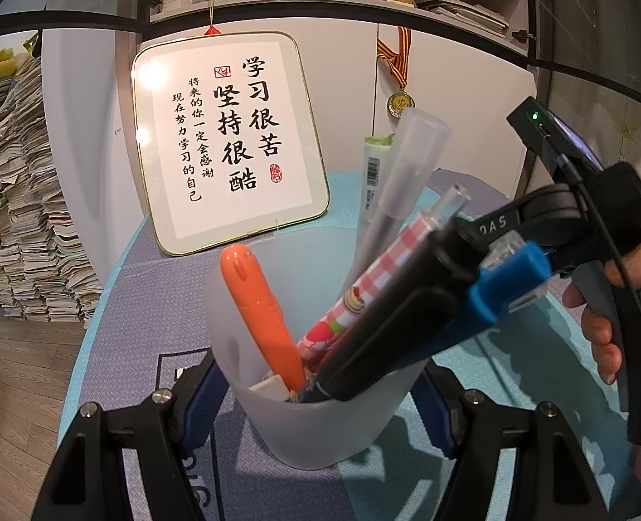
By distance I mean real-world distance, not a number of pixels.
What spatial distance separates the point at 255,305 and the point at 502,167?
2.950 ft

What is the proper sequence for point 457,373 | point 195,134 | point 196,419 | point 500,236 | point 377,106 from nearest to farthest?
1. point 196,419
2. point 500,236
3. point 457,373
4. point 195,134
5. point 377,106

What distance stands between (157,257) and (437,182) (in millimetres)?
437

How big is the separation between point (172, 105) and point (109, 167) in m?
0.388

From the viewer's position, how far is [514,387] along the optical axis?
5.55 inches

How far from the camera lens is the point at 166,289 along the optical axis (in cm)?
21.8

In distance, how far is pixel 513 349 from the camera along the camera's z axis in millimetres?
167

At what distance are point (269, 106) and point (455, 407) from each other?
1.014 ft

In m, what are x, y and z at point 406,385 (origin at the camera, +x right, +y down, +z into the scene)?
(0.029, 0.041, 0.082)

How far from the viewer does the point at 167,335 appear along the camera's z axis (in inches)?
7.01

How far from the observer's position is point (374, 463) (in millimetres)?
114

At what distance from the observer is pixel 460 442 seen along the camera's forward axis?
2.30 inches

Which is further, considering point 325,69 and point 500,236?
point 325,69

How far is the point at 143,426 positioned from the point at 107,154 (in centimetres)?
62.2

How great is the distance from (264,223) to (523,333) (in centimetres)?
27.0

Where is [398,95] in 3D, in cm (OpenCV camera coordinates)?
(17.6, -37.6, 53.7)

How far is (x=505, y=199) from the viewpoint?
398 millimetres

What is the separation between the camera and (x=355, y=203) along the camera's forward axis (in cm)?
35.1

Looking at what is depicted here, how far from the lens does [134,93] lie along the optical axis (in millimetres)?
201

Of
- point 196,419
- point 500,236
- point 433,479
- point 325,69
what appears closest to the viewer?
point 196,419

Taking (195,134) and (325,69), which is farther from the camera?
(325,69)

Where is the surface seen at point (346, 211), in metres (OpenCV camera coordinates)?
(0.031, -0.060, 0.333)

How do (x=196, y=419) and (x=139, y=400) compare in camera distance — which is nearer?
(x=196, y=419)
